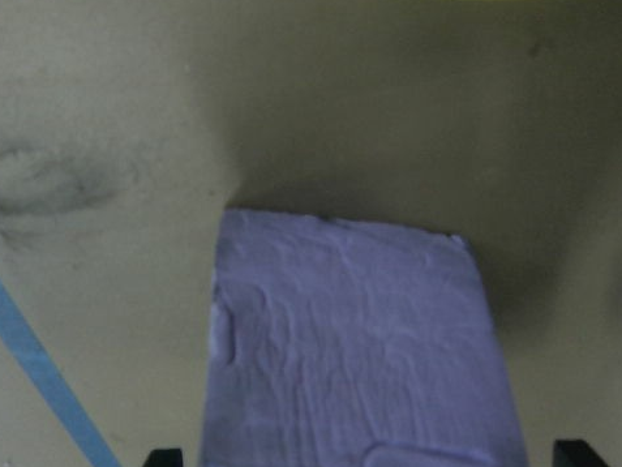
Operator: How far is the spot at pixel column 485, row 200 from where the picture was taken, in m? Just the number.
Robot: 0.138
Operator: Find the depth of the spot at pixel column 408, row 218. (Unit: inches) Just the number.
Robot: 5.6
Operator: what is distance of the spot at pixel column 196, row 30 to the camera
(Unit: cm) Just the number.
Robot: 11.3
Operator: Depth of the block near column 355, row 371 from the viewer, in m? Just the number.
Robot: 0.111
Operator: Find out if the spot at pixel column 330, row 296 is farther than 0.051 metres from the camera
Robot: yes
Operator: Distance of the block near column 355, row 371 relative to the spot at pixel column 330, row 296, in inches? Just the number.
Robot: 0.7
